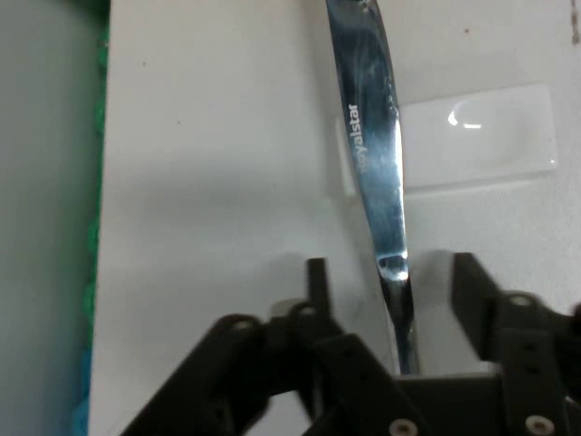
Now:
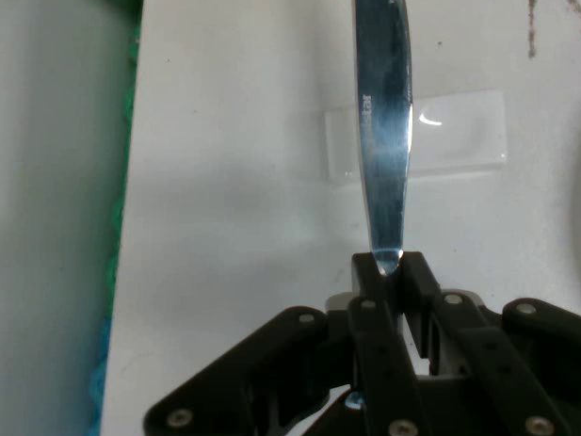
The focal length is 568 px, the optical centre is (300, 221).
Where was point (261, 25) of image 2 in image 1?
[252, 18]
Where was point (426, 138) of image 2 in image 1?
[459, 144]
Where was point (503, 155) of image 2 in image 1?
[552, 161]
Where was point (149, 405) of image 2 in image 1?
out of view
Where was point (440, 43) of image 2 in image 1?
[467, 31]
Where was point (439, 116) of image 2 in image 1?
[474, 117]
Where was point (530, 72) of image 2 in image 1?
[576, 62]
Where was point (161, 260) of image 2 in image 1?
[147, 299]
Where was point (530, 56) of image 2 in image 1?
[574, 43]
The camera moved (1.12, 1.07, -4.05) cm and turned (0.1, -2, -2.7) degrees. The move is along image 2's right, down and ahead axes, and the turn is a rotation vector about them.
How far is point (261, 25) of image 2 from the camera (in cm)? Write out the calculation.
In image 1: (252, 18)
Lens distortion: small
With the camera's turn undone = (252, 18) rotated by (-0.1, 2, 2.7) degrees = (281, 18)
Shift in x = 281 − 261 = 20 px
Pixels from centre = 281 − 300 = -19 px
Depth = (focal length × move right − pixels from centre × move ahead) ÷ shift = (568 × 1.12 − (-19) × (-4.05)) ÷ 20 = (636.16 − 76.95) ÷ 20 = 559.21 ÷ 20 = 28.0 cm
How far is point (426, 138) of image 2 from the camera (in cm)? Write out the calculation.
In image 1: (459, 144)
Lens distortion: small
With the camera's turn undone = (459, 144) rotated by (-0.1, 2, 2.7) degrees = (484, 152)
Shift in x = 484 − 426 = 58 px
Pixels from centre = 484 − 300 = 184 px
Depth = (focal length × move right − pixels from centre × move ahead) ÷ shift = (568 × 1.12 − 184 × (-4.05)) ÷ 58 = (636.16 − (-745.2)) ÷ 58 = 1381.36 ÷ 58 = 23.8 cm
